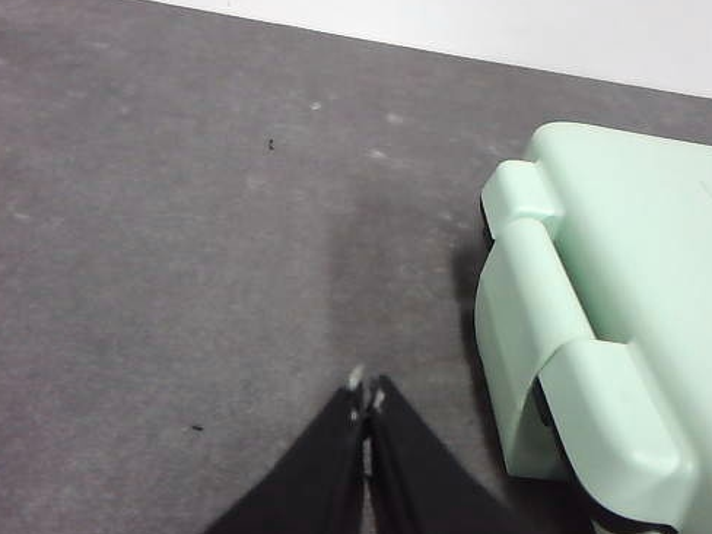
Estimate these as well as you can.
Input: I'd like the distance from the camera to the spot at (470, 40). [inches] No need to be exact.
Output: Around 27 inches.
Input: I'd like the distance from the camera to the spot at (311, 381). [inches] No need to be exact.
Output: Around 11 inches.
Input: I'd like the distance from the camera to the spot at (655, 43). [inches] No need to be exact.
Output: Around 27 inches.
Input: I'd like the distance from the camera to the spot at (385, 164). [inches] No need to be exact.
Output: Around 18 inches.
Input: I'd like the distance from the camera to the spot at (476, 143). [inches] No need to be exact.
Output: Around 20 inches.
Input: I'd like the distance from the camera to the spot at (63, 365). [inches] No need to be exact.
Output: Around 10 inches.
